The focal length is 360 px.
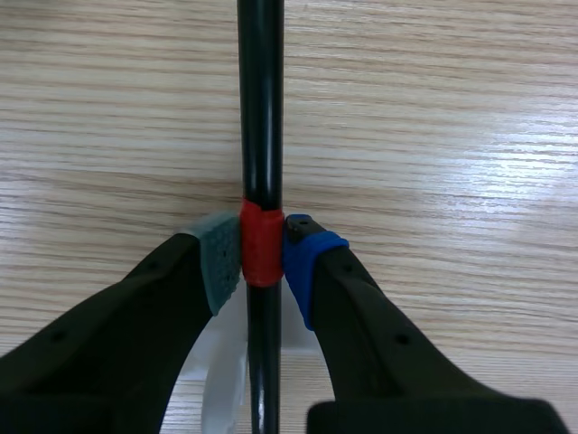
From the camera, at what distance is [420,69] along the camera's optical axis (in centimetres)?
12.7

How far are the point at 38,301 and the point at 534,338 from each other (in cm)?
24.6

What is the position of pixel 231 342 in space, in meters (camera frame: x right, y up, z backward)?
(-0.025, -0.050, -0.140)

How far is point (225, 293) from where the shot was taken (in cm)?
11.1

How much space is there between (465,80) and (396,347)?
10.9 centimetres

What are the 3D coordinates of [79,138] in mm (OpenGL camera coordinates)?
(-83, 29, -134)

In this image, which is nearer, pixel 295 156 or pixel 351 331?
pixel 351 331

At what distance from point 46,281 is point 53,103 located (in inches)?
3.21

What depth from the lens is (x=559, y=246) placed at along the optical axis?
0.160 metres

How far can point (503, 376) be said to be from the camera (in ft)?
0.628

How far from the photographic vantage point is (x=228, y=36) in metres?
0.121

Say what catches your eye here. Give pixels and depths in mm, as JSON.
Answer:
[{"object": "rod", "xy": [260, 136], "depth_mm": 101}]

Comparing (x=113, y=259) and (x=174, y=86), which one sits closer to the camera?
(x=174, y=86)

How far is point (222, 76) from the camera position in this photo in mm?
126

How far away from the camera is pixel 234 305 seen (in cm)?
14.4

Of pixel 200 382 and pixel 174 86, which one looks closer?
pixel 174 86

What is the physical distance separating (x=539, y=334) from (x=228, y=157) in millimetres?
179

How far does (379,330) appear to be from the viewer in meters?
0.066
